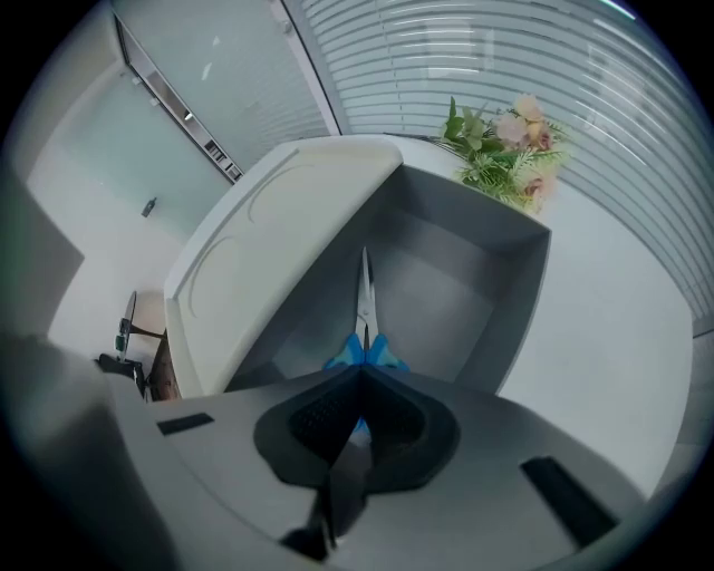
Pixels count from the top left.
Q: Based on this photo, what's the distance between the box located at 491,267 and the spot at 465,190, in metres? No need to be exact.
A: I'd say 0.07 metres.
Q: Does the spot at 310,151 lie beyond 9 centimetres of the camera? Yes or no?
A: Yes.
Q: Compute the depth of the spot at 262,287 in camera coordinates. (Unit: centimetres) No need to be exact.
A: Depth: 10 centimetres.
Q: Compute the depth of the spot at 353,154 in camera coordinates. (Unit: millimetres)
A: 129 millimetres from the camera.
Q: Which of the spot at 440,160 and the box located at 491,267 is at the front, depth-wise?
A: The closer one is the box located at 491,267.
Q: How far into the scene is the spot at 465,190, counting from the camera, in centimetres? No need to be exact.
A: It's about 10 centimetres away.
